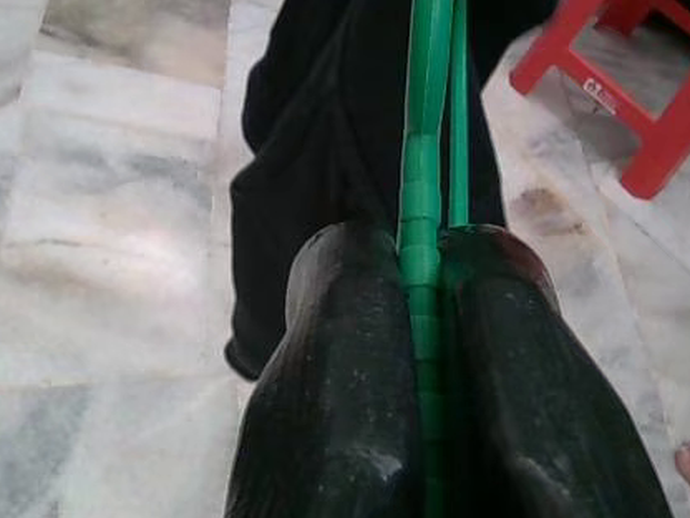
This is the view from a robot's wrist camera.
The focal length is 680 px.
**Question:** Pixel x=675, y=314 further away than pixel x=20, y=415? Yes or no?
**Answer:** yes

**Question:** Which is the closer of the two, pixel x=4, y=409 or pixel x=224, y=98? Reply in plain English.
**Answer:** The nearer one is pixel x=4, y=409.

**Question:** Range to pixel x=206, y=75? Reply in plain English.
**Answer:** Its depth is about 114.4 centimeters.

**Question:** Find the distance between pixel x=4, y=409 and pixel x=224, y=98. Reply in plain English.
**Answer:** Somewhere around 57.6 centimeters.

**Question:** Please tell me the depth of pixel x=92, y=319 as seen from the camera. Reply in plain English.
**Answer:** I'd estimate 90.6 centimeters.

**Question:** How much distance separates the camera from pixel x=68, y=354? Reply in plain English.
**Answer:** Looks like 88.1 centimeters.

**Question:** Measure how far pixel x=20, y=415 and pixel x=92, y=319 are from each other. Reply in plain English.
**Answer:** I'd say 14.2 centimeters.

